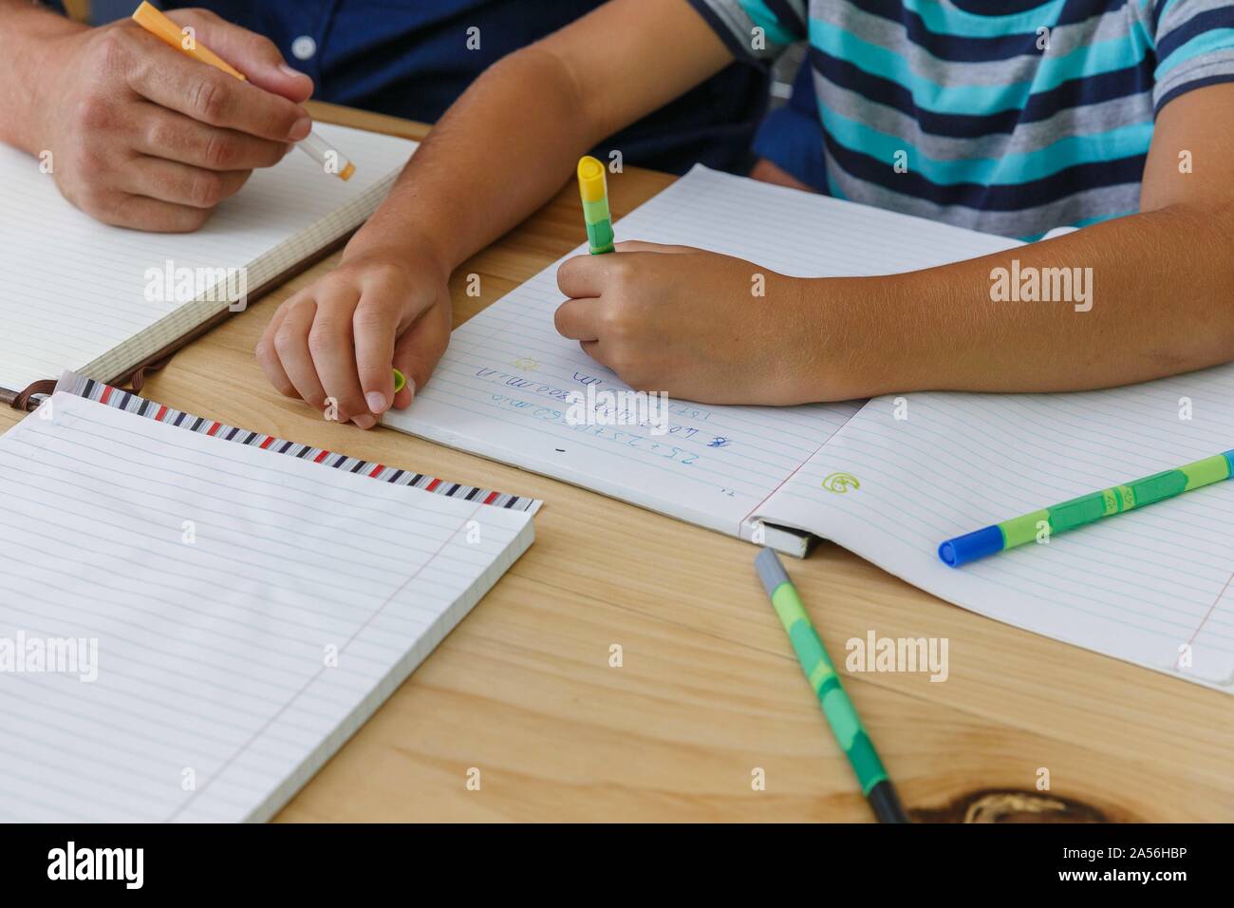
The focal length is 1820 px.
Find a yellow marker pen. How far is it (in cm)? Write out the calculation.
Location: (595, 205)
Endpoints: (588, 155), (601, 254)
Apparent size = sqrt((601 - 588)^2 + (254 - 155)^2) = 100 px
Real size: about 4.1 cm
Distance = focal length * real size / apparent size = 1820 * 4.1 / 100 = 74.6 cm
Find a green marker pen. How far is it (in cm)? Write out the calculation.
Location: (828, 690)
Endpoints: (761, 551), (895, 821)
Apparent size = sqrt((895 - 761)^2 + (821 - 551)^2) = 301 px
Real size: about 10.2 cm
Distance = focal length * real size / apparent size = 1820 * 10.2 / 301 = 61.7 cm
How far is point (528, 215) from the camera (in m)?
0.917
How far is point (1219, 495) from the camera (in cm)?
70.3
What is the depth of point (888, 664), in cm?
64.2
